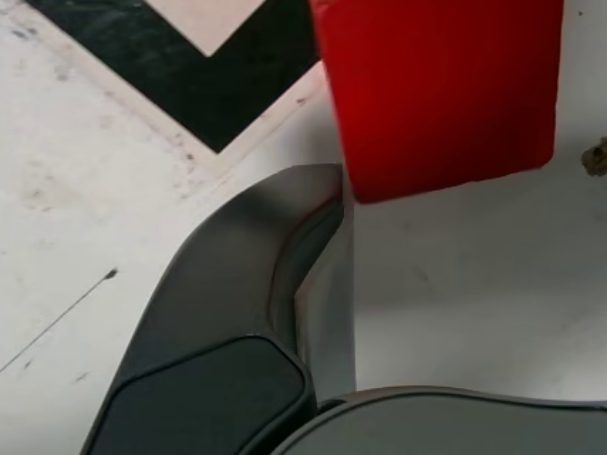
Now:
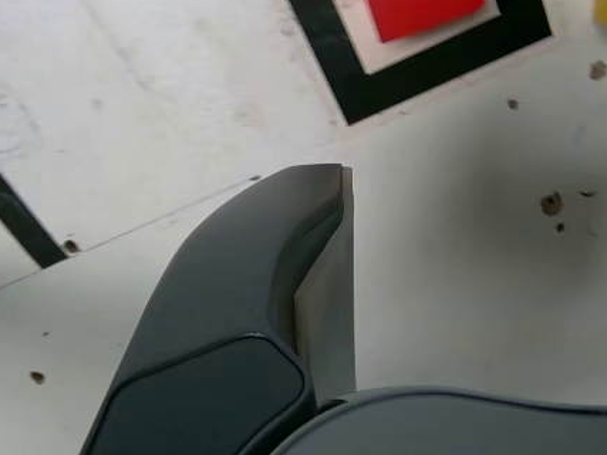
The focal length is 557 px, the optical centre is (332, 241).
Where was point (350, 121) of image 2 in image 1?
[218, 146]
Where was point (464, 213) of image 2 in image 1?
[460, 217]
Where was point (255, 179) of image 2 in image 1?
[113, 275]
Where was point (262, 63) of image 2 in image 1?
[14, 102]
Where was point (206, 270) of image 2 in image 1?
on the gripper
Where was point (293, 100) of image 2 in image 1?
[103, 144]
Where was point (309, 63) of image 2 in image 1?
[95, 74]
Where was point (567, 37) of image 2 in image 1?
out of view
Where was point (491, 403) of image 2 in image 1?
on the gripper
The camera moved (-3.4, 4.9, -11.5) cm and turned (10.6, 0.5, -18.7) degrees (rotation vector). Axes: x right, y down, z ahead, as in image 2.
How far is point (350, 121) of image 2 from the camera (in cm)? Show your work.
In image 1: (218, 146)
Lens distortion: small
Corrected for the turn = (218, 146) rotated by (-10.6, -0.5, 18.7) degrees = (235, 216)
Disparity in x = 235 - 350 = -115 px
Pixels from centre = 235 - 332 = -97 px
Depth = (focal length · move right - pixels from centre · move ahead) / disparity = (557 · (-3.4) - (-97) · (-11.5)) / (-115) = (-1893.8 - 1115.5) / (-115) = -3009.3 / (-115) = 26.2 cm
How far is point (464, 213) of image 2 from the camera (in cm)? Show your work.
In image 1: (460, 217)
Lens distortion: small
Corrected for the turn = (460, 217) rotated by (-10.6, -0.5, 18.7) degrees = (441, 361)
Disparity in y = 361 - 213 = 148 px
Pixels from centre = 361 - 241 = 120 px
Depth = (focal length · move down - pixels from centre · move ahead) / disparity = (557 · 4.9 - 120 · (-11.5)) / 148 = (2729.3 - (-1380)) / 148 = 4109.3 / 148 = 27.8 cm
